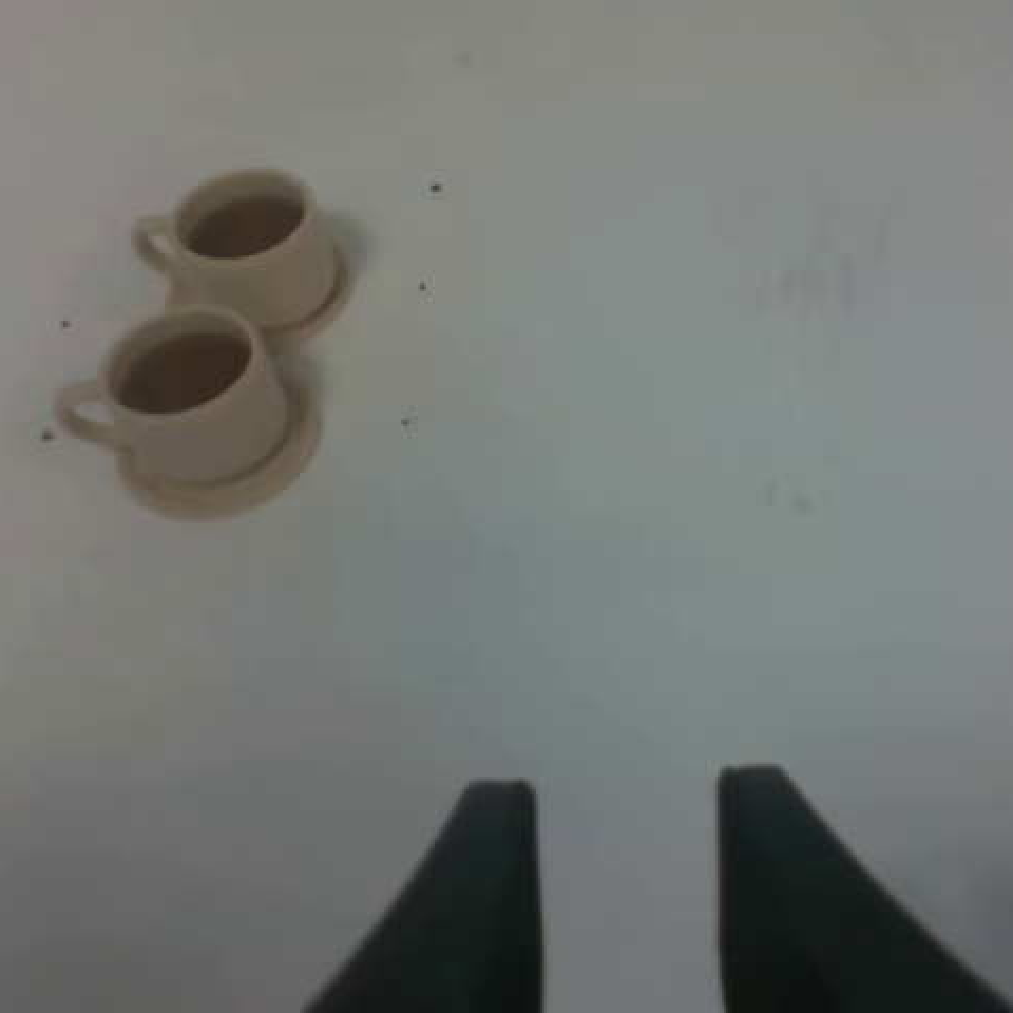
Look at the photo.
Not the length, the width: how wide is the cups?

58 mm

